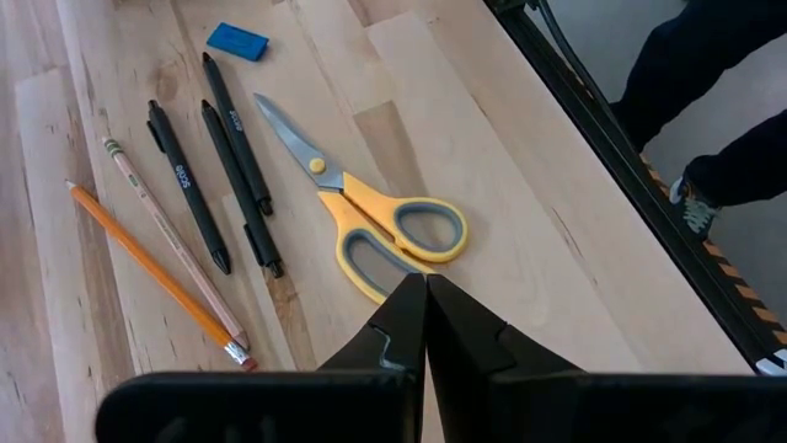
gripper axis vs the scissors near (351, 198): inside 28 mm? No
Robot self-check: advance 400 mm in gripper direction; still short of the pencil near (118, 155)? No
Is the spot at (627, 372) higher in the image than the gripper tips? No
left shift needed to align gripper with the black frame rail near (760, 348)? No
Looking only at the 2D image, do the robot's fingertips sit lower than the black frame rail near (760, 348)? No
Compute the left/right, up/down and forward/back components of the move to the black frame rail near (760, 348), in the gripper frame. Right: 192 mm, down: 84 mm, forward: 86 mm
